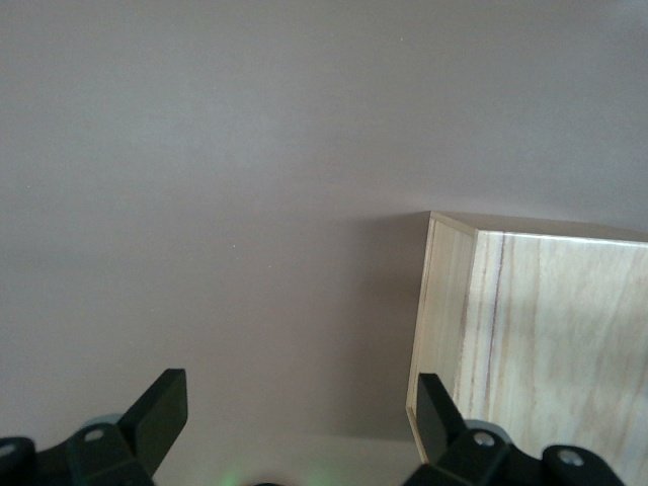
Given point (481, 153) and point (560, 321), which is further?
point (481, 153)

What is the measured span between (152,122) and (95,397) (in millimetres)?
490

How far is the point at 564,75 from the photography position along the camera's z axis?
0.580 m

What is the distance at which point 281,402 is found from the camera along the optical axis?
2.251 feet

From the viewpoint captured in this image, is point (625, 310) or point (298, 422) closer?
point (625, 310)

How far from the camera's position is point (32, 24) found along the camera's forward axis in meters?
0.583

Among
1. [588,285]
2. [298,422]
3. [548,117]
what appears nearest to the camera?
[588,285]

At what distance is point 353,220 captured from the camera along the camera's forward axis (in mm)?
626

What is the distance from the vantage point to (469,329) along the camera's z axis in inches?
17.03

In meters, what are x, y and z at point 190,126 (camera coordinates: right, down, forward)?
(-0.211, -0.188, 0.605)

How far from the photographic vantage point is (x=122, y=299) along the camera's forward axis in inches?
25.93

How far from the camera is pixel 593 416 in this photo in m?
0.449

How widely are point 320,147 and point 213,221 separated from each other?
0.208m

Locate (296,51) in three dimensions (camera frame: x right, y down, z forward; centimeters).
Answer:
(-4.6, -29.2, 58.2)

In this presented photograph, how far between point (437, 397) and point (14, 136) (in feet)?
2.465

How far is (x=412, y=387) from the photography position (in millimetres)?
659

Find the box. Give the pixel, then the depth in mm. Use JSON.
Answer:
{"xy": [527, 334], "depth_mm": 432}

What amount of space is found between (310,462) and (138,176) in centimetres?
57.6
